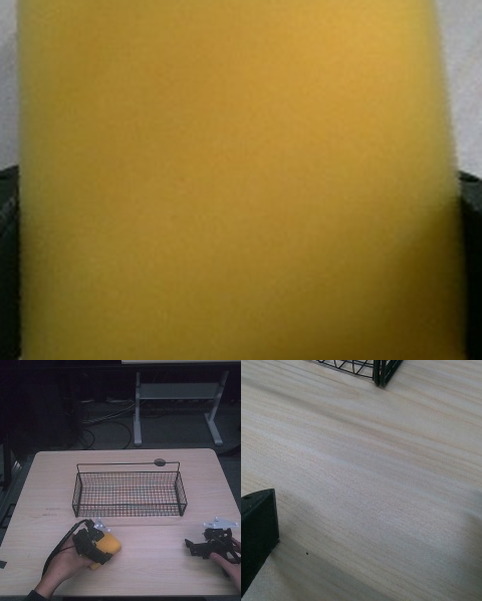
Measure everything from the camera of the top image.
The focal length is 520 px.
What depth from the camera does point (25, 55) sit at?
7.6 centimetres

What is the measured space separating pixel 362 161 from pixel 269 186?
1.4 cm

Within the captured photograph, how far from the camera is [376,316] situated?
3.11 inches

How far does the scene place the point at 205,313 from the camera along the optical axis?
0.245 feet

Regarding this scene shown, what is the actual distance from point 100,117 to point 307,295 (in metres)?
0.04

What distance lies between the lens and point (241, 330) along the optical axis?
0.07 m

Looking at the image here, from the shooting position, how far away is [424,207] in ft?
0.27

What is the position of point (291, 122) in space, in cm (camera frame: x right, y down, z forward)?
(0.7, -0.9, 7.8)

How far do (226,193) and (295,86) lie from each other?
19 mm

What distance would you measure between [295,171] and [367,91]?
0.054 feet

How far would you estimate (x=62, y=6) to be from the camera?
2.97 inches

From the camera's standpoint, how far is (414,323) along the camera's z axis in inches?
3.17

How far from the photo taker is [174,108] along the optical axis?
0.07m

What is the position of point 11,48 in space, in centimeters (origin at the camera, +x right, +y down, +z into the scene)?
(-5.4, -3.1, 11.4)

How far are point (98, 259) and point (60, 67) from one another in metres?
0.03

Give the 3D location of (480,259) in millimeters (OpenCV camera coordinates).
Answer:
(35, 12, 81)

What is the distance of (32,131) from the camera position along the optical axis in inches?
2.95

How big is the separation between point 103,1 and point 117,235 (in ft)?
0.12
